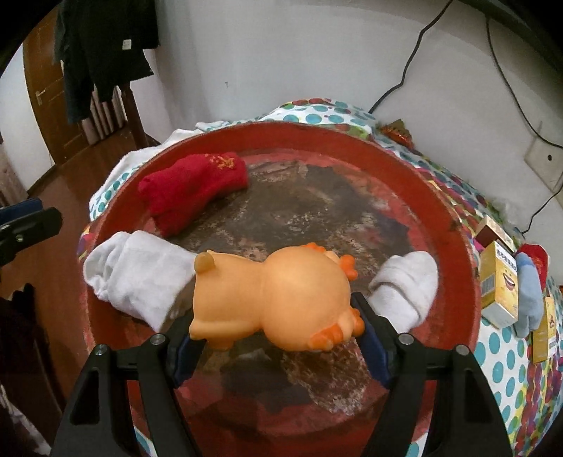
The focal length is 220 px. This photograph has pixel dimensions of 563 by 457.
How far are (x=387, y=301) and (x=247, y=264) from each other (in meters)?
0.092

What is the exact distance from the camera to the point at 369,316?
87mm

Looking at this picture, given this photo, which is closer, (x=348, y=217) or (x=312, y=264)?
(x=312, y=264)

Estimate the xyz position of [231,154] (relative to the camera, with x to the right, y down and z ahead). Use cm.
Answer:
(-5.0, -8.6, 20.4)

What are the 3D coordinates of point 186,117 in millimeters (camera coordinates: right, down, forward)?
(-415, -533, 780)

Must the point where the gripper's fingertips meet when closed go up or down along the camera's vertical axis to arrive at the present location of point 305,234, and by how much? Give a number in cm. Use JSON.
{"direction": "up", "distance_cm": 4.0}

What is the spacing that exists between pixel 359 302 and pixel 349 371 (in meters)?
0.059

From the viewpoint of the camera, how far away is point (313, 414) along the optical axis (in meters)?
0.100

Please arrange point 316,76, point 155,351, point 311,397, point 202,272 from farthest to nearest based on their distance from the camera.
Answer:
point 316,76
point 311,397
point 202,272
point 155,351

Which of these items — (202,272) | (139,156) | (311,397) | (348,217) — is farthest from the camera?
(139,156)

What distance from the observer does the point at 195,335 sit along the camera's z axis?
0.077 meters

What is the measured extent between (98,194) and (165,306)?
51.4 cm

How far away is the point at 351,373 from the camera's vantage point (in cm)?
11.6

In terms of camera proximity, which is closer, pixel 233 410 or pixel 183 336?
pixel 183 336

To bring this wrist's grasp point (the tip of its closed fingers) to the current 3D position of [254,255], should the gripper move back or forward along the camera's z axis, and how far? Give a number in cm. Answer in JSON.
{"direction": "forward", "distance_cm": 3.8}

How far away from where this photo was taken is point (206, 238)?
17.4 centimetres

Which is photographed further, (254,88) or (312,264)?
(254,88)

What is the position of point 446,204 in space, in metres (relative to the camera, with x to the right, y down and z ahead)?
(0.164, -0.034, 0.166)

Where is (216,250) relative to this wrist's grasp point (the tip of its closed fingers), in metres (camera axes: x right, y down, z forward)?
(-0.052, -0.027, 0.038)

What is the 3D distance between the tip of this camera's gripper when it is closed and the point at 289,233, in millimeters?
67

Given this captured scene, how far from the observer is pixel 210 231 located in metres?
0.179

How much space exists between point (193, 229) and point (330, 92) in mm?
380

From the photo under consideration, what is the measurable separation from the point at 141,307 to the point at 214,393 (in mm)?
68

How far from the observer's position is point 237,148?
0.797 feet

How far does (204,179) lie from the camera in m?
0.166

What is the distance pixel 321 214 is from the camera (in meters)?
0.196
